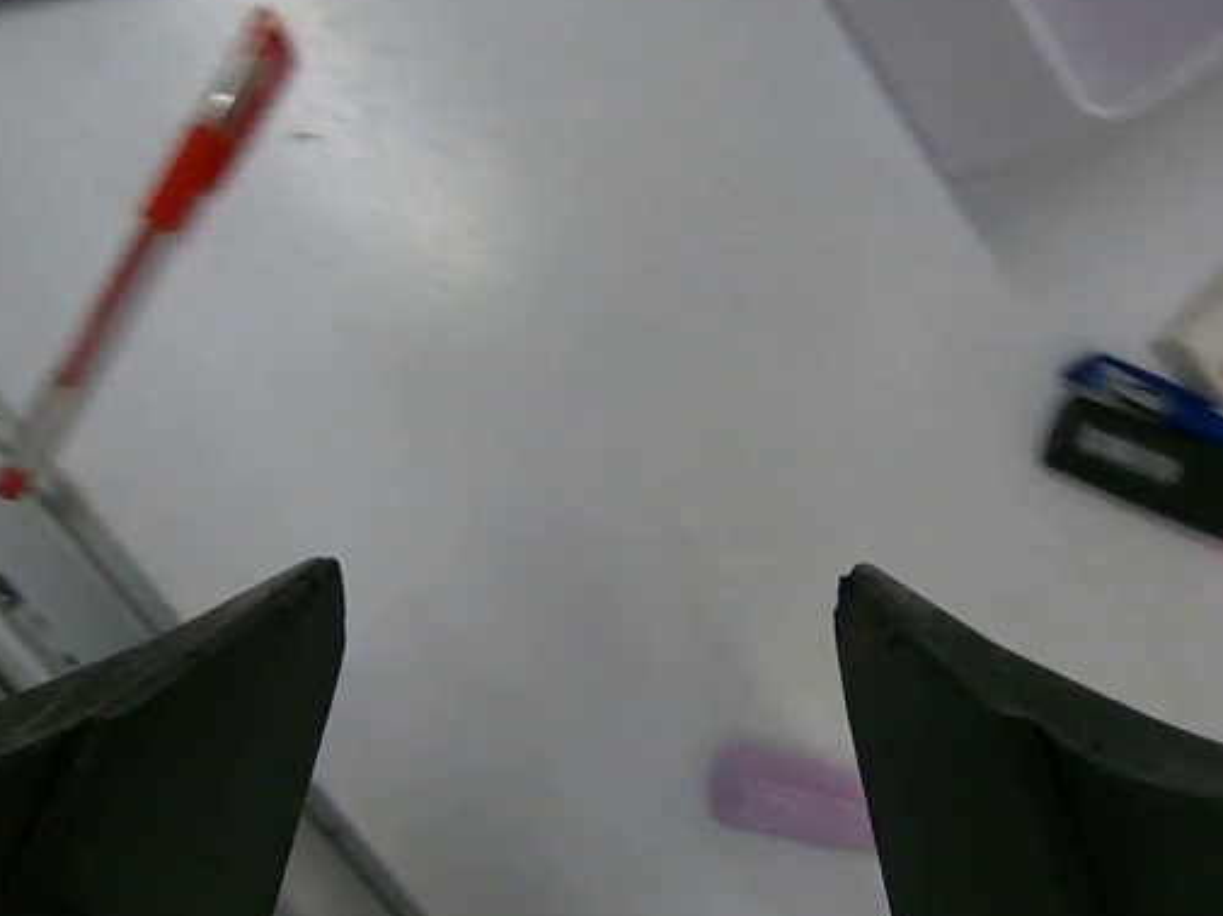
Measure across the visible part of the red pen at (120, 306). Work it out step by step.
Real span: about 14.9 cm
Endpoints: (11, 497), (282, 24)
Apparent span = sqrt((282 - 11)^2 + (497 - 24)^2) = 545 px
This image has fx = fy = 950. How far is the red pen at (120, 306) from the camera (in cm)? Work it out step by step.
Depth = focal length * real span / apparent span = 950 * 14.9 / 545 = 26.0 cm
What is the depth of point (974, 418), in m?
0.30
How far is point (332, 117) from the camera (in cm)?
26.3
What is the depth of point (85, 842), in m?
0.08
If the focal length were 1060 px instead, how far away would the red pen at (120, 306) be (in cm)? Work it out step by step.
Depth = focal length * real span / apparent span = 1060 * 14.9 / 545 = 29.0 cm
